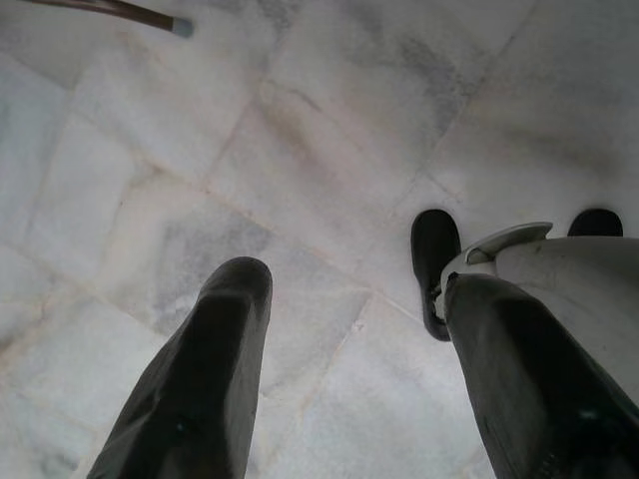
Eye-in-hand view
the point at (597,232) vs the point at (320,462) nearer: The point at (597,232)
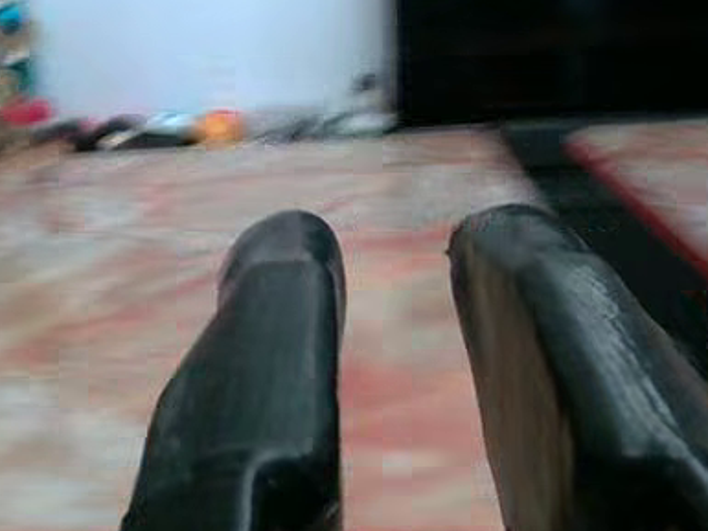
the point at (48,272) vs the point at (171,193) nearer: The point at (48,272)
